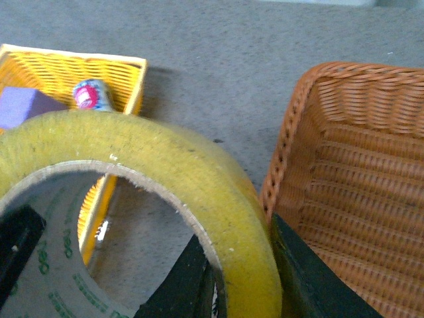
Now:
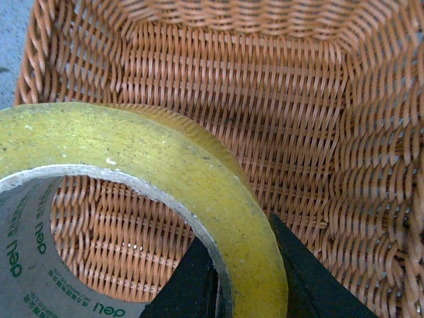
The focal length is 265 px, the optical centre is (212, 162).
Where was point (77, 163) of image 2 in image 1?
moved
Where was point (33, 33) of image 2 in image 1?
[285, 134]
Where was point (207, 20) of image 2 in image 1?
[390, 125]
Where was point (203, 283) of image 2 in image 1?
on the gripper
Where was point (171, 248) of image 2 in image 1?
hidden
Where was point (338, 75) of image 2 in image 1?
out of view
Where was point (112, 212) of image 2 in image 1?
hidden
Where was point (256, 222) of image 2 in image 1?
moved
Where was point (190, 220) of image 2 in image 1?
moved
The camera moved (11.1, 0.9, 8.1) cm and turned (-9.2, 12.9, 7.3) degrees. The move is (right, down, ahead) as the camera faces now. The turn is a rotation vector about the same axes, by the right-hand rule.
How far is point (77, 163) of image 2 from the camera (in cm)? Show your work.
Same point in image 1: it moved, so can't triangulate
Depth by eye ≈ 6.2 cm
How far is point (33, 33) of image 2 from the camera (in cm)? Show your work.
Same point in image 1: (285, 134)
Lens distortion: small
Without the rotation = (285, 134) rotated by (9.2, -12.9, -7.3) degrees = (218, 86)
Disparity in x = 218 − 33 = 185 px
Pixels from centre = 218 − 212 = 6 px
Depth = (focal length × move right − pixels from centre × move ahead) / disparity = (265 × 11.1 − 6 × 8.1) / 185 = (2941.5 − 48.6) / 185 = 2892.9 / 185 = 15.6 cm
